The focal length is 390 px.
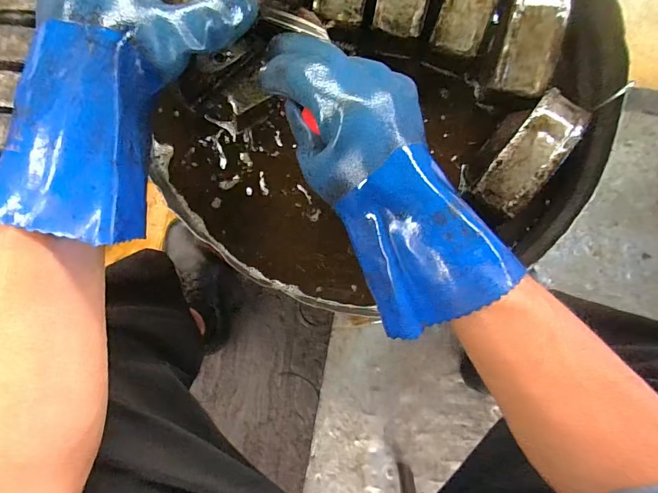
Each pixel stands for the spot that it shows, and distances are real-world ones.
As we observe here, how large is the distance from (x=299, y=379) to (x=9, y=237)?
66.8cm

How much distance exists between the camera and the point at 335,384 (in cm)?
80.4

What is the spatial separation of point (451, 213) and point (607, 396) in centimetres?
13.9

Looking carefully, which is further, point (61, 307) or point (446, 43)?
point (446, 43)

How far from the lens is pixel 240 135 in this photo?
498 mm

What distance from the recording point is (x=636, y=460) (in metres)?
0.217

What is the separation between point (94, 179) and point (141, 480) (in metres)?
0.232

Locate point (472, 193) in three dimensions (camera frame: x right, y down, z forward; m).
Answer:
(0.168, -0.062, 0.460)

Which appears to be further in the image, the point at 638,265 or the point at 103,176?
the point at 638,265

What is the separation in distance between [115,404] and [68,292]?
0.356ft

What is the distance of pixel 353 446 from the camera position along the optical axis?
801 millimetres

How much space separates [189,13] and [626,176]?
999mm

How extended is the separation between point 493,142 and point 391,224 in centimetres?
28.9

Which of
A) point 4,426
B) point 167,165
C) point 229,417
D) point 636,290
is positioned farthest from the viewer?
point 636,290

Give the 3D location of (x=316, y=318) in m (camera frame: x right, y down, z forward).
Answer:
(-0.026, 0.147, 0.799)

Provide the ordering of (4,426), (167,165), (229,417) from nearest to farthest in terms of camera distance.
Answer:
(4,426) → (167,165) → (229,417)

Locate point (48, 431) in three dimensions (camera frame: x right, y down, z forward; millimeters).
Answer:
(-156, 103, 212)

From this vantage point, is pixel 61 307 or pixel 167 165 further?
pixel 167 165

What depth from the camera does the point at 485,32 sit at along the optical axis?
0.475 m

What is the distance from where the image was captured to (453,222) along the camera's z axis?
0.800 ft

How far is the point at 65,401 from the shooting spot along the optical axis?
0.724ft

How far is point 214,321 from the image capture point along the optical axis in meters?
0.697

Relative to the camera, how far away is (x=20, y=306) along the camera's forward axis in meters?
0.210
